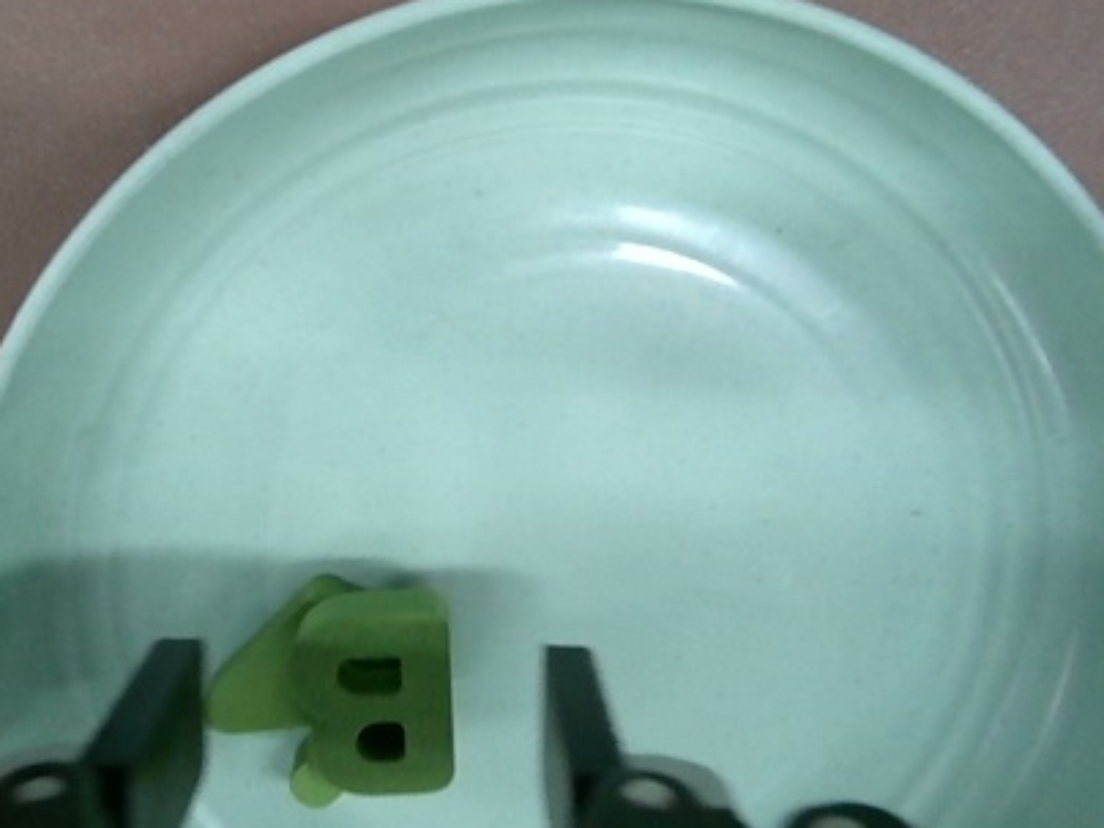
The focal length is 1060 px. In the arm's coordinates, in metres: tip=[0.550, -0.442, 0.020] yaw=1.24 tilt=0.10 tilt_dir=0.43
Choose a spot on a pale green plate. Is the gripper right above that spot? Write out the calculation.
Pale green plate: at (649, 345)
Spot straight below the gripper: (371, 729)
Gap right in the picture ≈ 0.049 m
Gap up in the picture ≈ 0.056 m
Picture right, in the arm's axes = (cos(yaw), sin(yaw)) = (cos(1.24), sin(1.24)) = (0.325, 0.946)
Picture up, in the arm's axes = (-sin(yaw), cos(yaw)) = (-0.946, 0.325)
Move = gap right × picture right + gap up × picture up = 0.049 × (0.325, 0.946) + 0.056 × (-0.946, 0.325) = (-0.037, 0.065) m
New position = tip + move = (0.550, -0.442) + (-0.037, 0.065) = (0.513, -0.377) m
Distance to move = √((-0.037)² + 0.065²) = 0.075 m
Lined up (within 0.02 m)? 0.075 ≥ 0.02, so no
